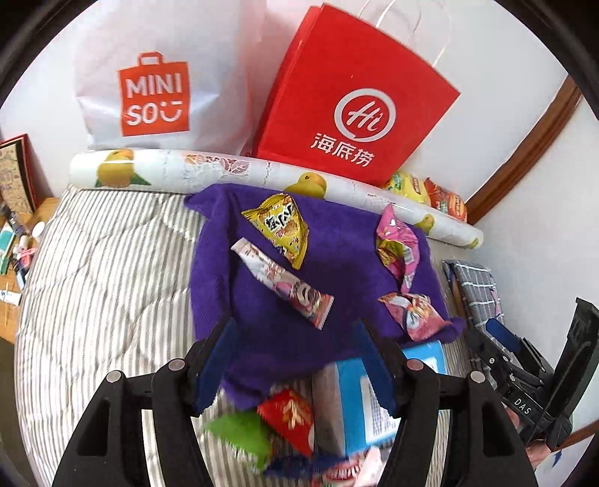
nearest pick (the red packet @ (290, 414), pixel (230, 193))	red packet @ (290, 414)
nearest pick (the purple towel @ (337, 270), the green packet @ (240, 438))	green packet
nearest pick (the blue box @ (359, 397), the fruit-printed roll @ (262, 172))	blue box
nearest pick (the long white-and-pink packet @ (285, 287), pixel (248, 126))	long white-and-pink packet @ (285, 287)
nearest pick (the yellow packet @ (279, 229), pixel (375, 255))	yellow packet @ (279, 229)
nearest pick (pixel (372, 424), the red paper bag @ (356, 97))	pixel (372, 424)
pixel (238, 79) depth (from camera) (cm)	19
